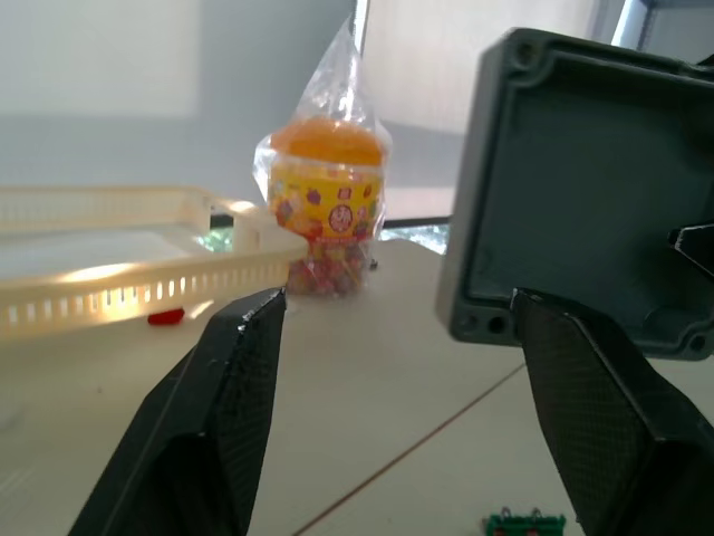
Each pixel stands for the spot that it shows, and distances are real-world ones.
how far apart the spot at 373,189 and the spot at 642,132 Roughly 45 cm in a straight line.
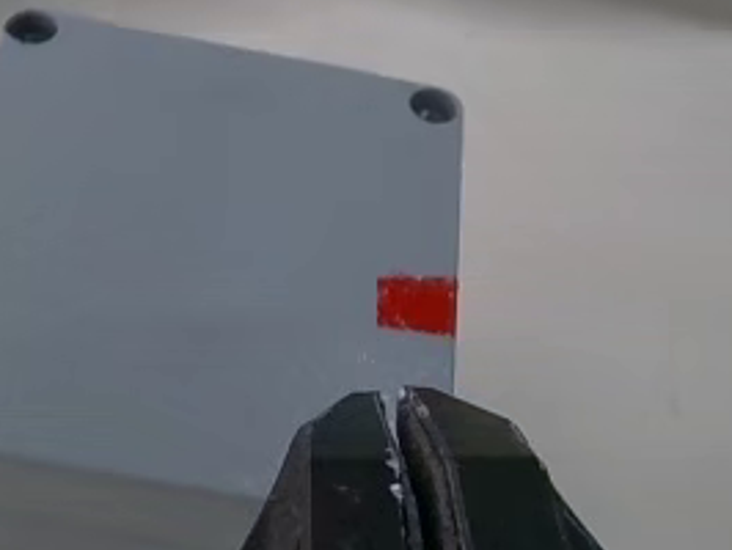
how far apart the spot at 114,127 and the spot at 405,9 Roughly 14 cm in a straight line.
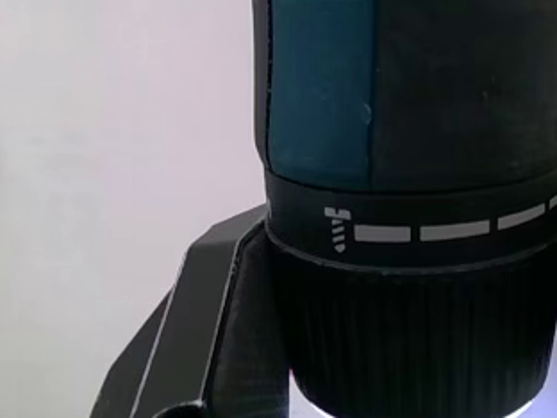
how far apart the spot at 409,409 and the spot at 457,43 Roughly 4 cm in a straight line.
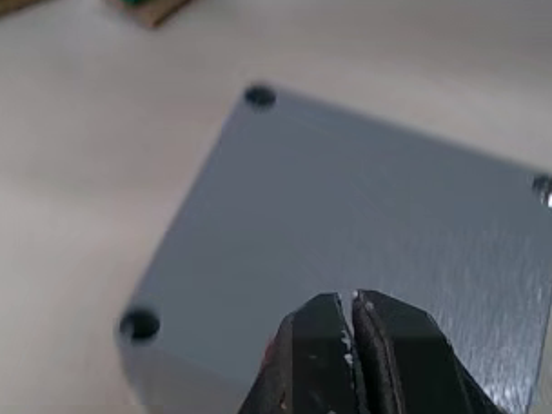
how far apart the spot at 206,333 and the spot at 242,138 Roughly 5 cm in a straight line.
